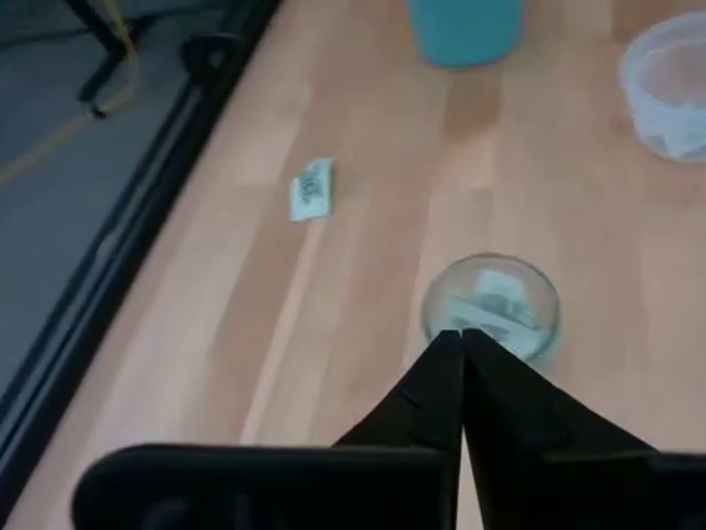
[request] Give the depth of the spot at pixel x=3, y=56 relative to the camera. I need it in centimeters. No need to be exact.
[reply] 317 cm.
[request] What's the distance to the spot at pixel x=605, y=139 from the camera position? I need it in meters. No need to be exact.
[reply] 0.34 m.
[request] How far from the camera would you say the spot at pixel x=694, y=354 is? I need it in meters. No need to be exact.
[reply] 0.24 m.
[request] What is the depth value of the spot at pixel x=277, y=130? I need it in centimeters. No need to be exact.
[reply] 47 cm.
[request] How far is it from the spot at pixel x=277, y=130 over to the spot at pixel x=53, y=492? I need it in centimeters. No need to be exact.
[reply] 33 cm.
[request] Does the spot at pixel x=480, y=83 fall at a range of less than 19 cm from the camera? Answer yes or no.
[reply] No.
